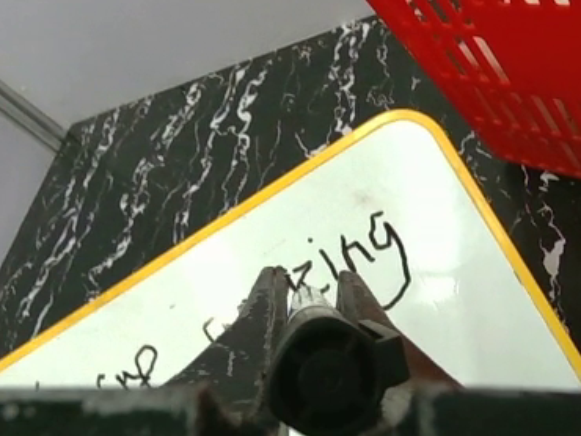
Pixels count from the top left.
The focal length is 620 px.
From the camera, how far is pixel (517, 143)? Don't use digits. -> Four hundred twenty-three millimetres.
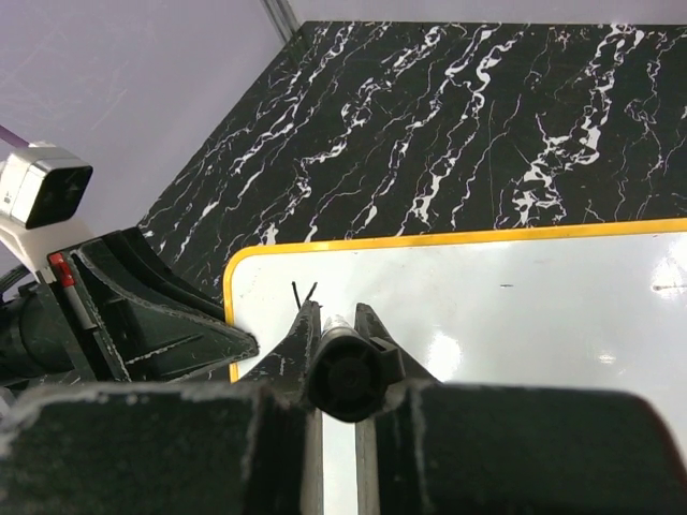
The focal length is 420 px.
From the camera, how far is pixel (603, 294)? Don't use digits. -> One hundred ninety millimetres.
